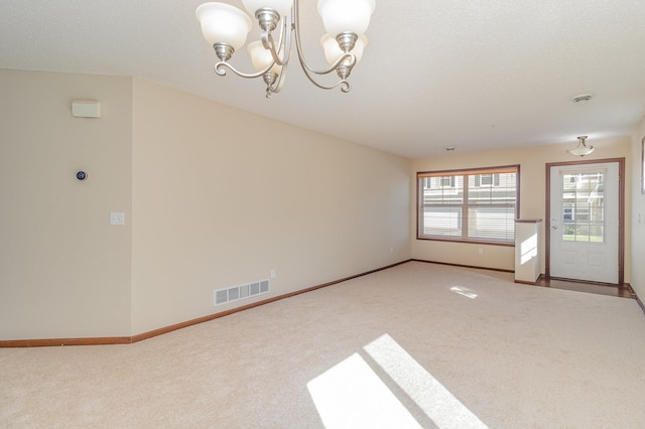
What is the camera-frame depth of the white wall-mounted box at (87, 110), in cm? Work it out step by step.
Edge pixels: (71, 108), (100, 109)
Physical size parallel to the image plane ≈ 26.8 cm
Apparent size = sqrt((100 - 71)^2 + (109 - 108)^2) = 29 px
Focal length ≈ 300 px
Depth = focal length * physical size / apparent size = 300 * 26.8 / 29 = 277.2 cm
